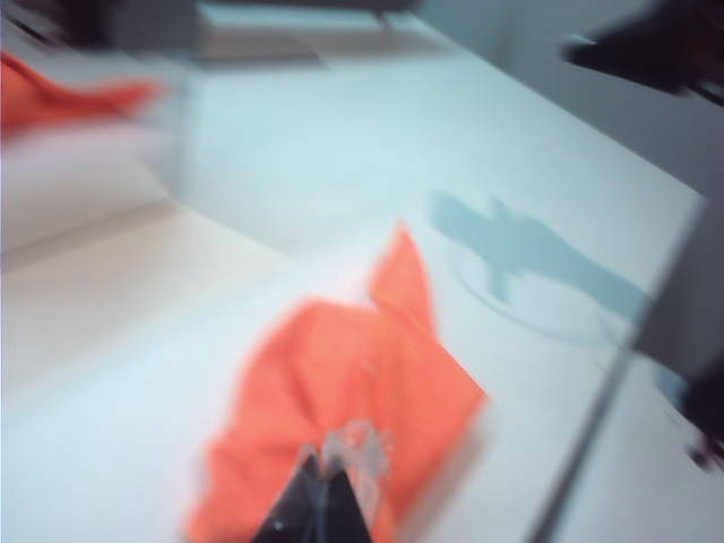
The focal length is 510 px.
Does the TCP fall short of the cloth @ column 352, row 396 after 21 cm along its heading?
no
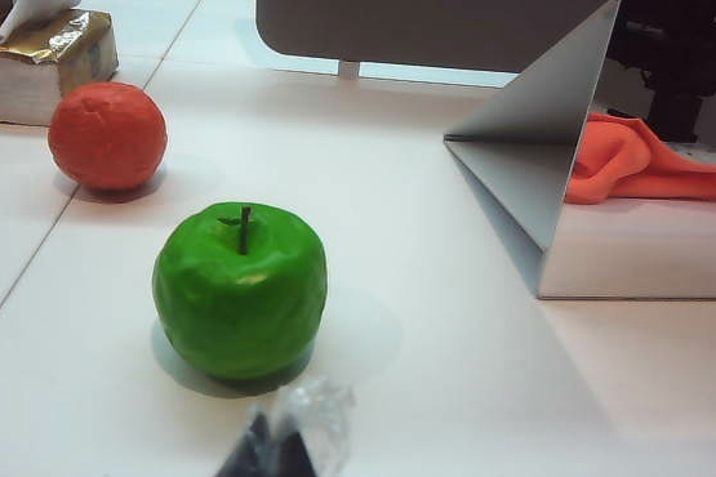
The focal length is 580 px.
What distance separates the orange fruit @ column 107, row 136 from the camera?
approx. 36.3 cm
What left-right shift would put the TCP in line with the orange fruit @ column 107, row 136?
left: 13.1 cm
